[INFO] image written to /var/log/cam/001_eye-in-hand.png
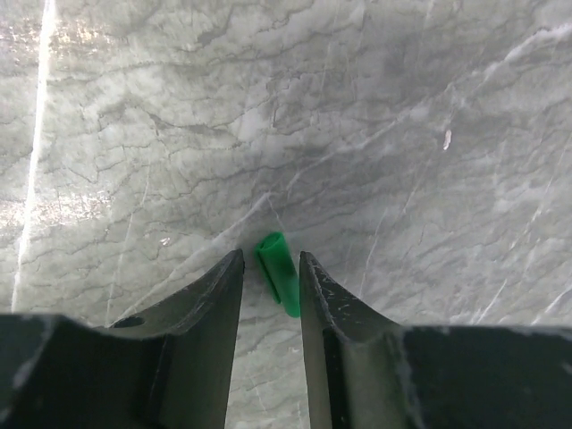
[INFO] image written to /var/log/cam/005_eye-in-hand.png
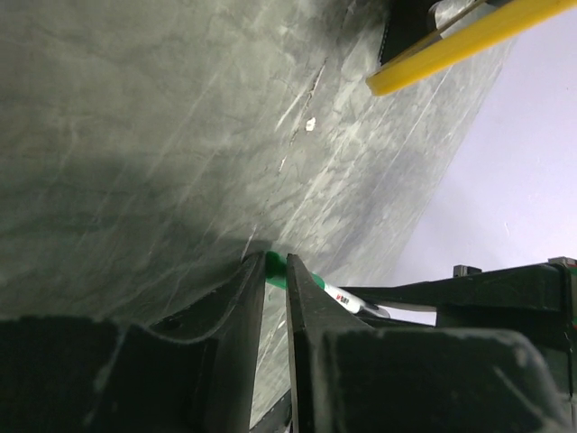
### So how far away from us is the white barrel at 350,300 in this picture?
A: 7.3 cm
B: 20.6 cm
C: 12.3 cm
B

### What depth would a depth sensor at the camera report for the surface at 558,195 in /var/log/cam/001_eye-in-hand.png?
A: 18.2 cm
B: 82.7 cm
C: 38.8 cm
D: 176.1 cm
A

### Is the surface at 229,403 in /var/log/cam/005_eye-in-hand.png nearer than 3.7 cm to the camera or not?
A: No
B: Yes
A

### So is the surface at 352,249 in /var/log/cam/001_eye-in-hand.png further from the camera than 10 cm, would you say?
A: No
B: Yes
B

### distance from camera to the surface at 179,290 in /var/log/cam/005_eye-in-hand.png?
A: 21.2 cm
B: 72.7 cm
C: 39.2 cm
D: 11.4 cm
D

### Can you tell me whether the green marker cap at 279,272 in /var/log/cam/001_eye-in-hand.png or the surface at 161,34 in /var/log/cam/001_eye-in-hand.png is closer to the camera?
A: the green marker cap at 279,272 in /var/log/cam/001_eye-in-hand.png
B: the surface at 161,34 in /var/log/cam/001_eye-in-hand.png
B

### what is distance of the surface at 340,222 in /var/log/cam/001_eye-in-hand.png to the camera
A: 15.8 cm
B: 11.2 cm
A

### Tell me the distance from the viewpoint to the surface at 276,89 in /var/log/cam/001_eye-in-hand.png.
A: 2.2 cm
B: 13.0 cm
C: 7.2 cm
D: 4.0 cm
B

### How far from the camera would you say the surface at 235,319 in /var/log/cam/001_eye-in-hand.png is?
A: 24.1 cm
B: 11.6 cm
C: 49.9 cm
B

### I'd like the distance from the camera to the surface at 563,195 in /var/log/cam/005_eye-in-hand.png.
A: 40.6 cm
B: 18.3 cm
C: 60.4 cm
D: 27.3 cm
C

